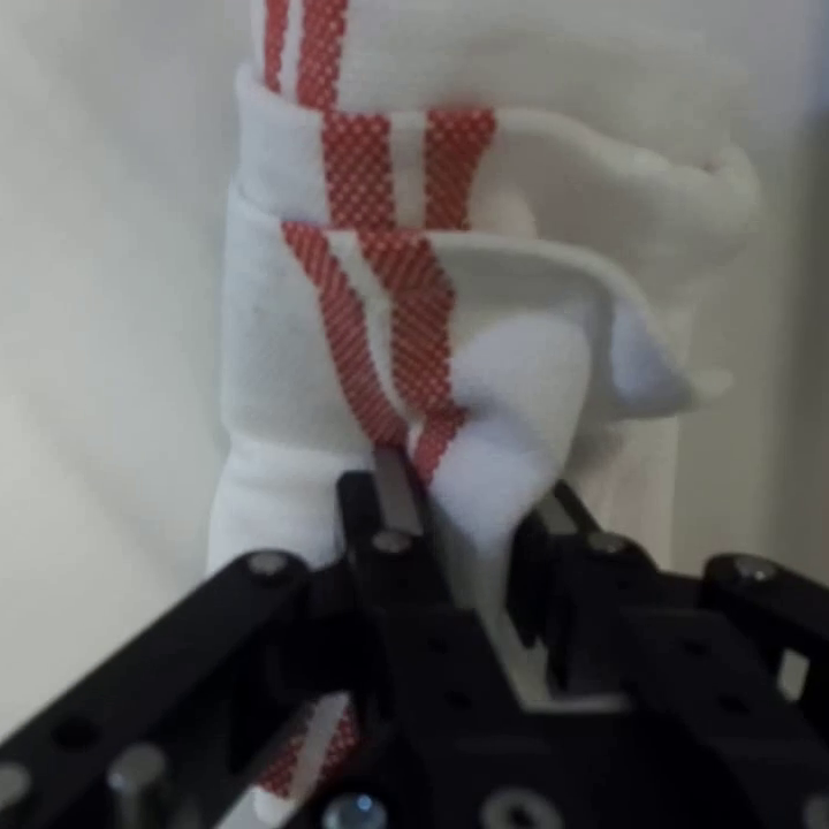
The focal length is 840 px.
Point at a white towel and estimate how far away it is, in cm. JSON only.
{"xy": [495, 191], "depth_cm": 14.2}
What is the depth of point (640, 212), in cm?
14.0
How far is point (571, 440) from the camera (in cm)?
14.9
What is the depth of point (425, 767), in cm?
8.1
